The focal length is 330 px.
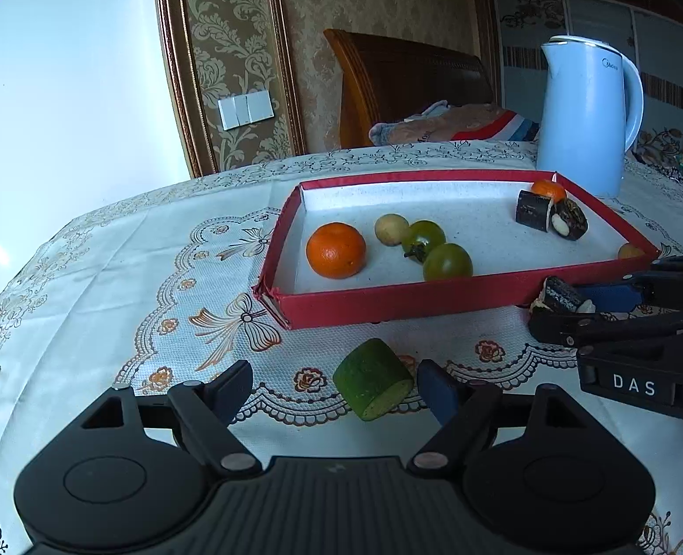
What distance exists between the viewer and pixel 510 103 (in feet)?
9.44

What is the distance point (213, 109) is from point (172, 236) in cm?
58.5

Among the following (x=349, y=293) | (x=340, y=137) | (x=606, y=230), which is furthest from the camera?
(x=340, y=137)

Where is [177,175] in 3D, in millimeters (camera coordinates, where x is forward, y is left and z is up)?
(766, 434, 274)

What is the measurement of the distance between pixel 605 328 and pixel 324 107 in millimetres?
1217

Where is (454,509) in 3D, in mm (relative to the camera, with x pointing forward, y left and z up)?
(44, -20, -40)

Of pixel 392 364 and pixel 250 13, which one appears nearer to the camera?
pixel 392 364

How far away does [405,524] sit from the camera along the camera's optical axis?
0.04 meters

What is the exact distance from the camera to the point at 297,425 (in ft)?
0.50

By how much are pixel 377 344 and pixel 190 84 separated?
33.00 inches

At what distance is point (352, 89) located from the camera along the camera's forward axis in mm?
1068

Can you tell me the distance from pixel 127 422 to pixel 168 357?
146 millimetres

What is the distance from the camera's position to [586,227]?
25.2 centimetres

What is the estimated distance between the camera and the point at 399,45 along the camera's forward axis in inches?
49.08

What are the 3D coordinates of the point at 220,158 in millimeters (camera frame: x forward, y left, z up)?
(829, 335, 331)

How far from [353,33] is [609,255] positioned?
49.35 inches

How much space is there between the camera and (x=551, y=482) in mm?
45

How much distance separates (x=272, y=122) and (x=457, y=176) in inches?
30.10

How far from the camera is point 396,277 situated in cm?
24.5

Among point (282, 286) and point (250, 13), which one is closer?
point (282, 286)

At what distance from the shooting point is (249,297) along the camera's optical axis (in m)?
0.24

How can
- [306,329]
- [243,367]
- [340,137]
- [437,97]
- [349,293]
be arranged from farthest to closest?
[437,97] > [340,137] > [306,329] > [349,293] > [243,367]

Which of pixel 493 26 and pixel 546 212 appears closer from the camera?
pixel 546 212
